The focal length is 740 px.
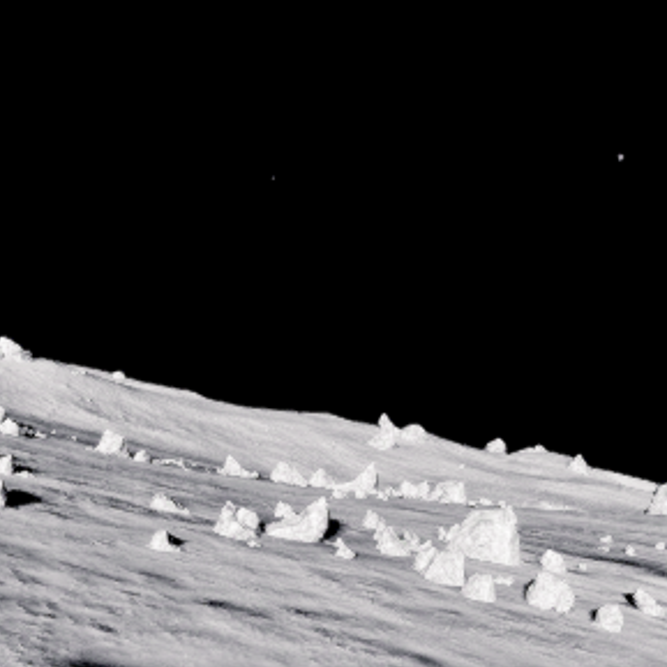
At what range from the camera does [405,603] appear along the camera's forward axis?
39.2 feet

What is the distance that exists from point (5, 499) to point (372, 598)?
7.09 m

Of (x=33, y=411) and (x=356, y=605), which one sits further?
(x=33, y=411)

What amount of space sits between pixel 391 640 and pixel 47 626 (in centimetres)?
433

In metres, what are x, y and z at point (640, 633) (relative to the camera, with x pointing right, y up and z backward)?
(5.03, -4.95, -12.73)

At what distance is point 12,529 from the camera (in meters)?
12.0

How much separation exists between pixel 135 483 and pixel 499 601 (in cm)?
1167

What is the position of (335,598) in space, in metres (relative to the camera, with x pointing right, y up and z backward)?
(0.00, -4.02, -11.44)

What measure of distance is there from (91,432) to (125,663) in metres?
52.1

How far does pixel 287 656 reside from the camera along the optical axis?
8.36m

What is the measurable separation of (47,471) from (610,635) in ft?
48.8

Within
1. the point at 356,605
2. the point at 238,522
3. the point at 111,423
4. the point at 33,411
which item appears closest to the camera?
the point at 356,605

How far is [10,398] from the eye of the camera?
222 ft

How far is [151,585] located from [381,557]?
247 inches

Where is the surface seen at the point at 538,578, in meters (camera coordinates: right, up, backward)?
(3.58, -4.31, -13.45)

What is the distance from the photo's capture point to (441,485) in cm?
4157

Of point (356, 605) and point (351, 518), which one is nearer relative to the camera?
point (356, 605)

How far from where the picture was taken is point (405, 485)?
1562 inches

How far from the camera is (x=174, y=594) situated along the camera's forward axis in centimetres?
998

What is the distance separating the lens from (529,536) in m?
22.0

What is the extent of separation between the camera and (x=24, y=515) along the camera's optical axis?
13.4m

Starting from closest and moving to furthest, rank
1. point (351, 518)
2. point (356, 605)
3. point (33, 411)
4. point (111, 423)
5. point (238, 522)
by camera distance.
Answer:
point (356, 605), point (238, 522), point (351, 518), point (33, 411), point (111, 423)
